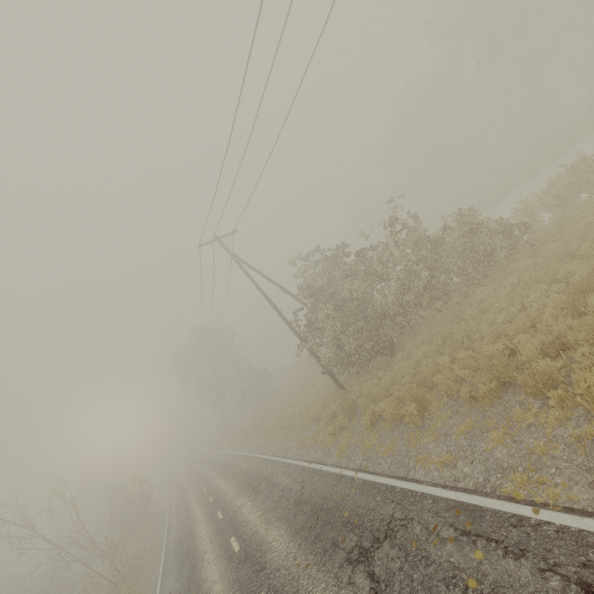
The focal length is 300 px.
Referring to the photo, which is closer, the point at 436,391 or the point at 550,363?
the point at 550,363

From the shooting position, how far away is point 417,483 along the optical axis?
6570mm

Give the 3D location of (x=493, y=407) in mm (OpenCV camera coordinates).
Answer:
(4552, 2572, 6887)

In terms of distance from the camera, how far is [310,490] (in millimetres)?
9945

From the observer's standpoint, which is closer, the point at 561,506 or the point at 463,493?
the point at 561,506

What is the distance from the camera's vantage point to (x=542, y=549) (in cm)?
382

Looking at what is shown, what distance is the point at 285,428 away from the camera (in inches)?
786

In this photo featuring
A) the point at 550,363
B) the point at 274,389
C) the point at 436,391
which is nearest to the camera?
the point at 550,363

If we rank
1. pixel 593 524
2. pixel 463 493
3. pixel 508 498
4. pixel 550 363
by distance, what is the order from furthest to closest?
pixel 550 363, pixel 463 493, pixel 508 498, pixel 593 524

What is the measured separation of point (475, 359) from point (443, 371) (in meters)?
1.09

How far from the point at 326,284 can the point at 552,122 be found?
114ft

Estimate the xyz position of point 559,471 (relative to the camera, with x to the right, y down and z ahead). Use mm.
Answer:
(4086, 2727, 4629)

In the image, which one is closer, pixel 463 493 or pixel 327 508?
pixel 463 493

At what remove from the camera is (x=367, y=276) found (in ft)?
47.1

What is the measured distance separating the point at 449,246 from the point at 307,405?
44.3 ft

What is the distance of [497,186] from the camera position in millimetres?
30938

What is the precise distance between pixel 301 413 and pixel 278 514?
10.3 metres

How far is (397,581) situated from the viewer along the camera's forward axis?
4.91 meters

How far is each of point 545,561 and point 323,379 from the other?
2067 cm
